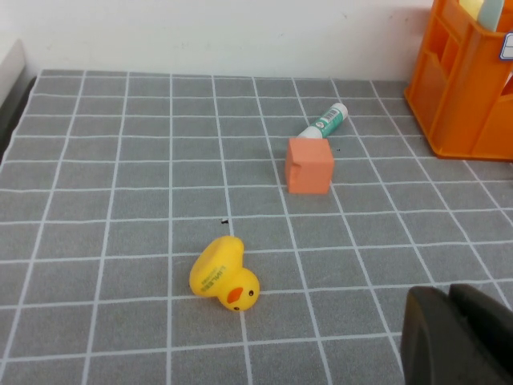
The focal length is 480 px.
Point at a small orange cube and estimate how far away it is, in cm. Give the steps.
Pixel: (310, 162)
Edge pixels: (309, 139), (309, 193)
Size in the image = 193 - 139 = 54 px
Real size ≈ 5.0 cm
Depth = focal length * real size / size in the image = 480 * 5.0 / 54 = 44.4 cm
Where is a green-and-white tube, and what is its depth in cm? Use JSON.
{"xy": [333, 116], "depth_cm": 51.8}
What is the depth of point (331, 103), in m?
0.57
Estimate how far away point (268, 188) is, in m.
0.45
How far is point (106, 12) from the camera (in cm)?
55.3
